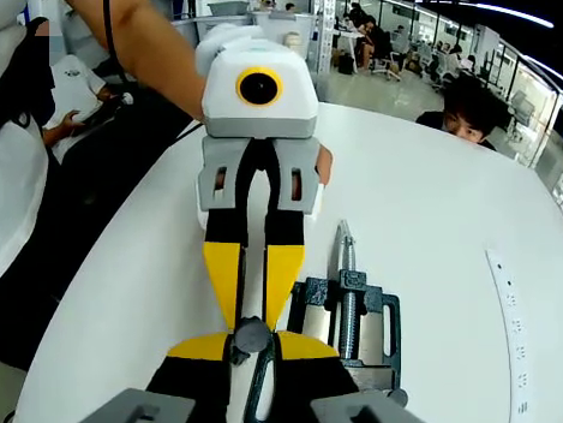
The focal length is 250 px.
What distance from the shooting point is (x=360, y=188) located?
380 millimetres

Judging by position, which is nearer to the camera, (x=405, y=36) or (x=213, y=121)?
(x=213, y=121)

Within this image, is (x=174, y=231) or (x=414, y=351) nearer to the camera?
(x=414, y=351)

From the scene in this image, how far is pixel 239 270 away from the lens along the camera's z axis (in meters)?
0.134

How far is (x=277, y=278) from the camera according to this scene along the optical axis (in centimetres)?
13.3

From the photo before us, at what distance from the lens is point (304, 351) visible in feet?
0.283

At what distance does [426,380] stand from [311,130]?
26.1cm

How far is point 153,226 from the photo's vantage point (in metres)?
0.296

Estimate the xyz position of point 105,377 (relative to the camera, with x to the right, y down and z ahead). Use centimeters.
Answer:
(-16.1, 16.0, 15.8)

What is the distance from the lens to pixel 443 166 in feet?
1.525

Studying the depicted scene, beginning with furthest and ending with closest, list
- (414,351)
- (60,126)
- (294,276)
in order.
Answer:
(60,126) > (414,351) > (294,276)

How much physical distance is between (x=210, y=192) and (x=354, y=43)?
14.207ft

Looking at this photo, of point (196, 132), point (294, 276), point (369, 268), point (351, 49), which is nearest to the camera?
point (294, 276)

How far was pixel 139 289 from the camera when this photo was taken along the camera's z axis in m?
0.233

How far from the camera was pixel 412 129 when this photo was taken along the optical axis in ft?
1.889

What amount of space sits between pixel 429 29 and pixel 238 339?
5785 millimetres

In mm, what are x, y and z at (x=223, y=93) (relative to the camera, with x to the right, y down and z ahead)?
(-34, -72, 140)

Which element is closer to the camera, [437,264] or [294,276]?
[294,276]

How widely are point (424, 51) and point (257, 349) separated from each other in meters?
5.476

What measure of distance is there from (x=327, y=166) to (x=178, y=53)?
0.713ft

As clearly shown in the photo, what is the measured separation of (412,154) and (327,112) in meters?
0.227

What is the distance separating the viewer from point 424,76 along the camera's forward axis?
146.20 inches

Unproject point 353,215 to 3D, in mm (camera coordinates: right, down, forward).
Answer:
(99, 6, 338)
